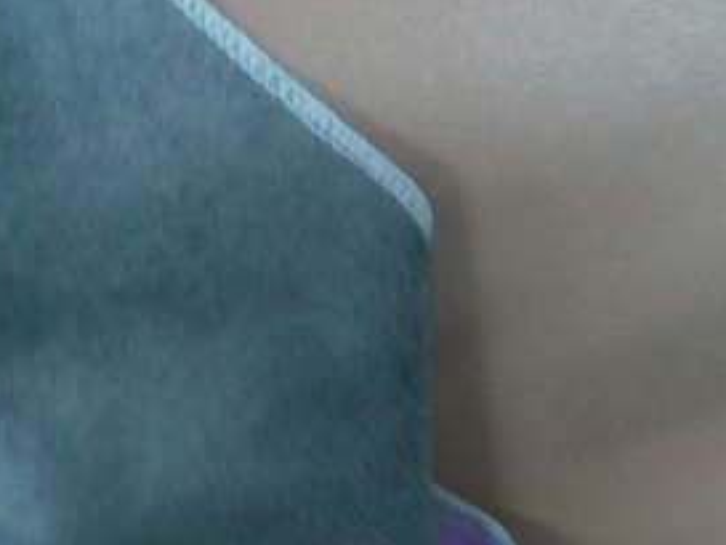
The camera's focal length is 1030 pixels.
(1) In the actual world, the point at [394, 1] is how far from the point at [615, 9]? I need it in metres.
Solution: 0.05
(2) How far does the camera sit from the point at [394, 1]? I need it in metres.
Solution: 0.23
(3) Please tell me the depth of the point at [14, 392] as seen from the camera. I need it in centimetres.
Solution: 24
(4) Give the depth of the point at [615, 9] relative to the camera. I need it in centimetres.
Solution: 22
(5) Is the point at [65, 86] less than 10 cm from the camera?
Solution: Nope
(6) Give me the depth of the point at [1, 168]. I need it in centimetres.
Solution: 25
